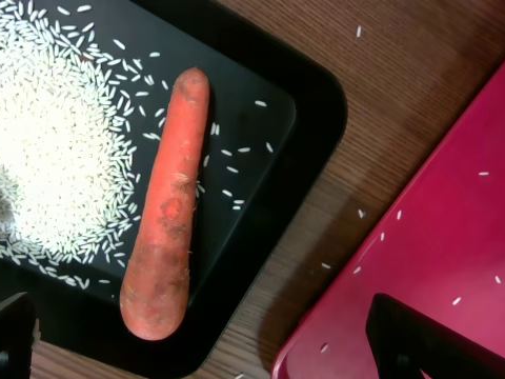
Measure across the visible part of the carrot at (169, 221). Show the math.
True span ≈ 14.8 cm
Edge pixels: (144, 338), (203, 73)
Apparent span = √((203 - 144)² + (338 - 73)²) = 271 px
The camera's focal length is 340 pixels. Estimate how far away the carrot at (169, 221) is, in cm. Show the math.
Depth = focal length × true span / apparent span = 340 × 14.8 / 271 = 18.6 cm
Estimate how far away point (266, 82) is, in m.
0.190
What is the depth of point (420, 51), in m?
0.195
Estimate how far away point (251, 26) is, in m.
0.153
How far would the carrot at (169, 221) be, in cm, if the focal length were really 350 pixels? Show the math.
Depth = focal length × true span / apparent span = 350 × 14.8 / 271 = 19.1 cm
